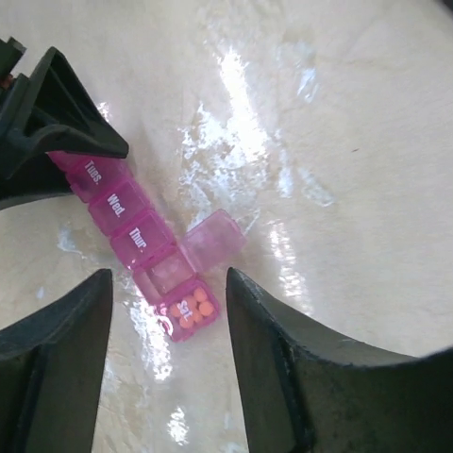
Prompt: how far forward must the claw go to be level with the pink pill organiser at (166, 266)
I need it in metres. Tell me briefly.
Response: About 0.064 meters, forward only.

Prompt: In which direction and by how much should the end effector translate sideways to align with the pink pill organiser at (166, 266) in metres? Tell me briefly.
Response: Something like 0.003 meters to the left.

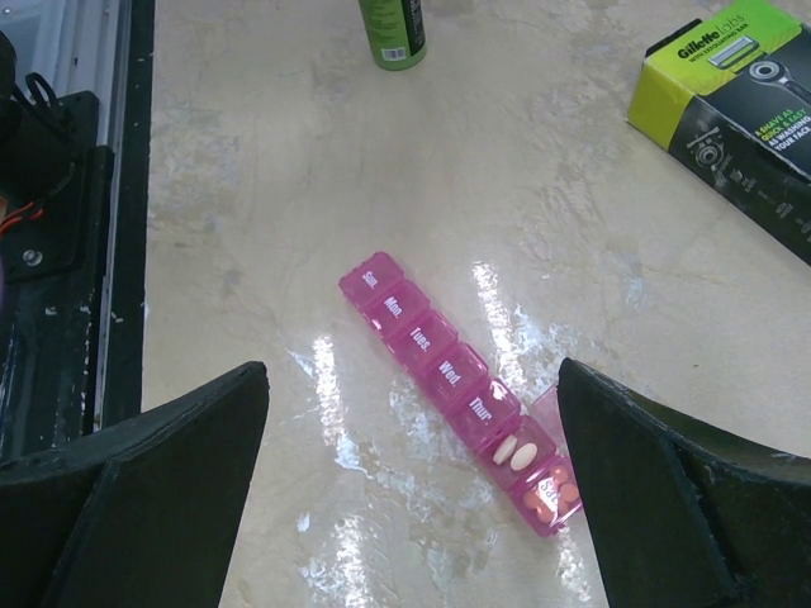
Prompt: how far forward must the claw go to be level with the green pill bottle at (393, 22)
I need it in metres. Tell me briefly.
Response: About 0.350 meters, forward only.

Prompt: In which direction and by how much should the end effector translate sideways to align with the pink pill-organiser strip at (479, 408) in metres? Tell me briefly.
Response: Something like 0.038 meters to the right.

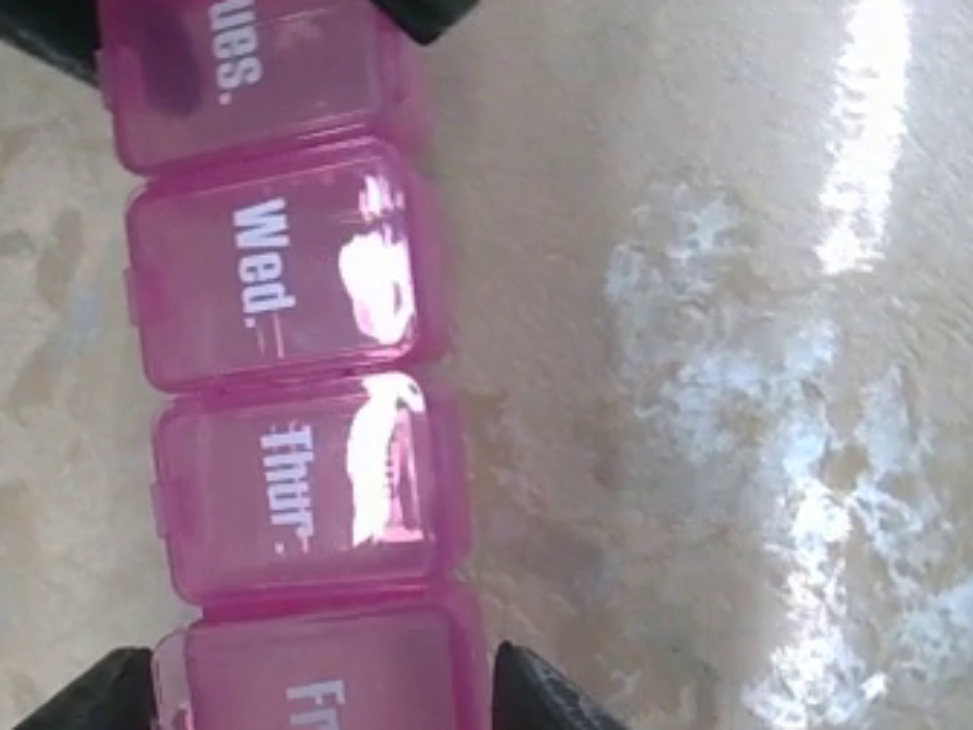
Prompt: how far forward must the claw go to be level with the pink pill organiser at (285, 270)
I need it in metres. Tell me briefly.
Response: About 0.036 meters, forward only.

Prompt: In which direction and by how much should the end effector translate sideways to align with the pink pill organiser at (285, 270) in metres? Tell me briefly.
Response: Something like 0.005 meters to the left.

